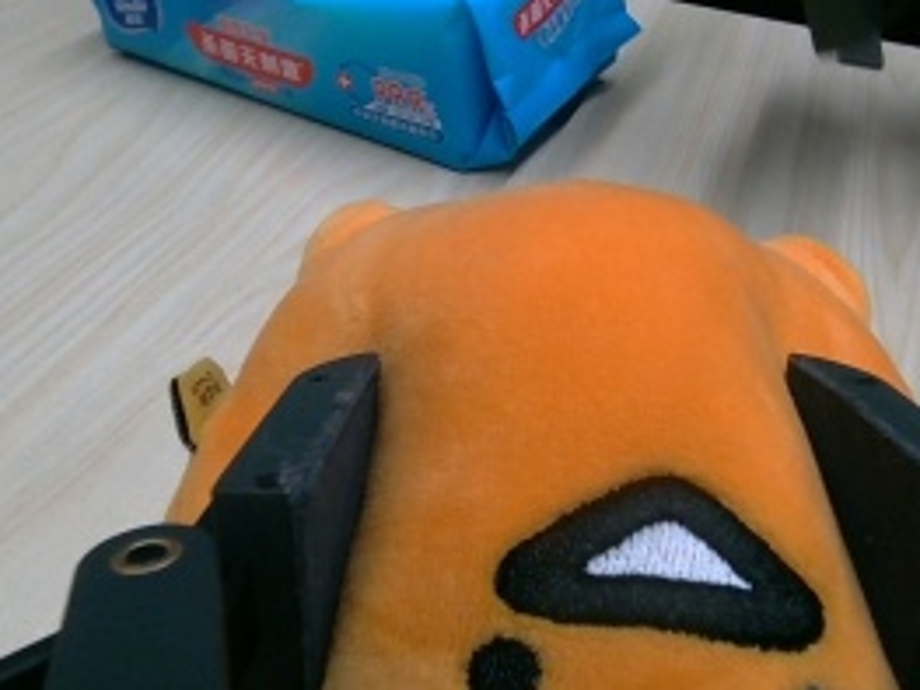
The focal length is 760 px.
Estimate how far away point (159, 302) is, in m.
0.226
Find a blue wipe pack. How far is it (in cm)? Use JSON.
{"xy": [428, 43], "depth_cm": 25.0}
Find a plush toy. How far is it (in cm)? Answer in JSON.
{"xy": [603, 628], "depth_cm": 7.3}
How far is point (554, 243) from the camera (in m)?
0.096
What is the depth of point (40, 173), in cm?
26.9
